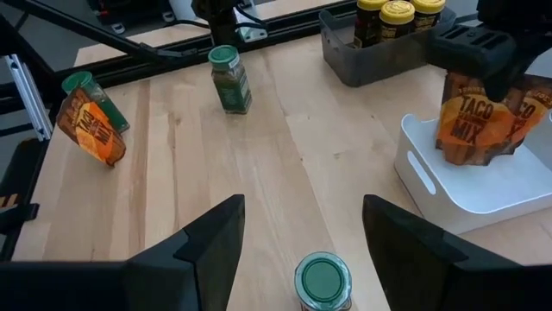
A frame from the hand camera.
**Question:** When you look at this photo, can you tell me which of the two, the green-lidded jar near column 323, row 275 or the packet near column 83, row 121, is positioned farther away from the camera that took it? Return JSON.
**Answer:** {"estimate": "packet"}

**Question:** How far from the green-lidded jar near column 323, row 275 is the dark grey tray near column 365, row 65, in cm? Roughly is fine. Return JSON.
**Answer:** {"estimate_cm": 35}

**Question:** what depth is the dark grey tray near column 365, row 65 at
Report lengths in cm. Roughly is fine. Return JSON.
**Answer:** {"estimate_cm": 45}

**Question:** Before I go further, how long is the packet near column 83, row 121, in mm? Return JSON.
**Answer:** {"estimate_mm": 117}

